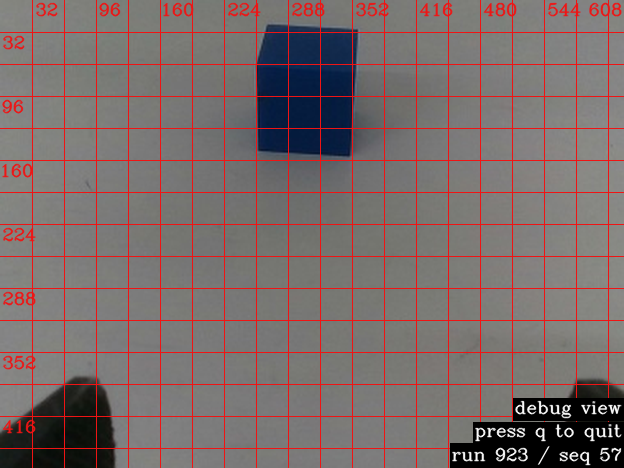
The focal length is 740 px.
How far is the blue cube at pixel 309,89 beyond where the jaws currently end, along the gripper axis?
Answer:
roughly 0.285 metres
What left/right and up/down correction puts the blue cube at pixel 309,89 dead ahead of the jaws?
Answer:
0.004 metres left, then 0.005 metres up
